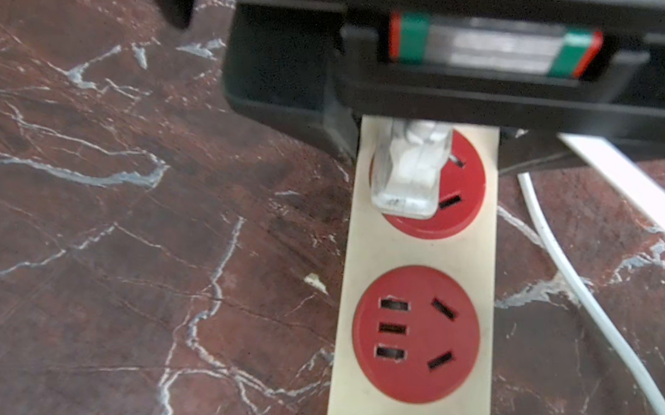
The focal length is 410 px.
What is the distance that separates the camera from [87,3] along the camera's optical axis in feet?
0.580

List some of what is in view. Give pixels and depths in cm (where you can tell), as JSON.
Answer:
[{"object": "cream power strip", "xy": [414, 251], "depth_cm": 12.2}, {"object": "clear plug", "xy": [407, 171]}]

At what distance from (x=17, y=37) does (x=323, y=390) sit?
161 mm

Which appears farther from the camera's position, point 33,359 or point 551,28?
point 33,359

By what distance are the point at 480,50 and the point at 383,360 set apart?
3.11 inches

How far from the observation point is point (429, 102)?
72 millimetres

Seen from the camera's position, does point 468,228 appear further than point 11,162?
No

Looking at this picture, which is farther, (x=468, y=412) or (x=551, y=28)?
(x=468, y=412)

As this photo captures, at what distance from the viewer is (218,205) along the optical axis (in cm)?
15.5

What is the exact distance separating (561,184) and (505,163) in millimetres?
60

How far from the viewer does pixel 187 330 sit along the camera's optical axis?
0.140 m

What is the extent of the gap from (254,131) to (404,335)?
0.309 ft

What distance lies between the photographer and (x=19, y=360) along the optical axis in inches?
5.28

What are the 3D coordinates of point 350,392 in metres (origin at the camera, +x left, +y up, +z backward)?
(-0.005, -0.049, -0.112)

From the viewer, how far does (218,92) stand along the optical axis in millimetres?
169

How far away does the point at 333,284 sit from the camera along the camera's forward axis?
148 mm

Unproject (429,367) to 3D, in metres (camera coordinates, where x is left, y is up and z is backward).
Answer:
(-0.028, -0.043, -0.111)

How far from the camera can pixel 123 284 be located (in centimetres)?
14.3
